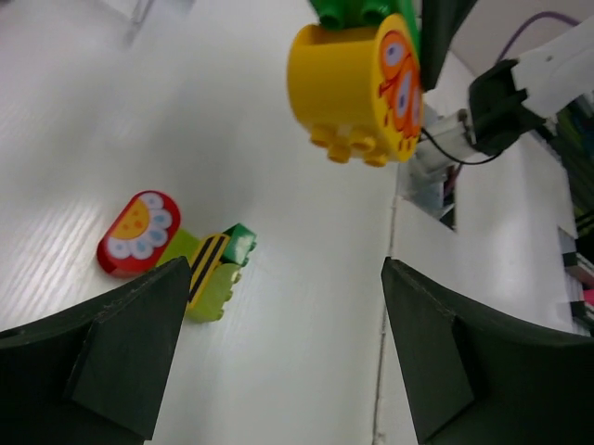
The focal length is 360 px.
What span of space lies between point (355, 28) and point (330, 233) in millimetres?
286

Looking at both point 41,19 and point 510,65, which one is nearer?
point 41,19

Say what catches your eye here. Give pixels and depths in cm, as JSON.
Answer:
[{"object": "red flower brick", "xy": [139, 232], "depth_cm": 25.1}]

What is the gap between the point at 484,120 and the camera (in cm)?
42.9

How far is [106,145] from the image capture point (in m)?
0.28

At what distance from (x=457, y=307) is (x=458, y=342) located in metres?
0.01

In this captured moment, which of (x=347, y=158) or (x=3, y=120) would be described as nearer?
(x=347, y=158)

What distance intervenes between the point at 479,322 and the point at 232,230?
9.47 inches

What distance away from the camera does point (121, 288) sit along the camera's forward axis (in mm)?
110

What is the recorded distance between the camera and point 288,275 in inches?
13.82

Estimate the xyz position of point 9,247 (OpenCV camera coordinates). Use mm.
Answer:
(-187, 16, 231)

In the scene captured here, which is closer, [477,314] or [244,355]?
[477,314]

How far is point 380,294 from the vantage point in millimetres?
418

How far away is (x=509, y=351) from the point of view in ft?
0.20

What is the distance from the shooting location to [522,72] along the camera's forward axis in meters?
0.39

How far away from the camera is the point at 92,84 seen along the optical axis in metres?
0.29

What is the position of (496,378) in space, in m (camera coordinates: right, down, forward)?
(0.035, 0.028, 0.064)

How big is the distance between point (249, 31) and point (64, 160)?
0.26 metres
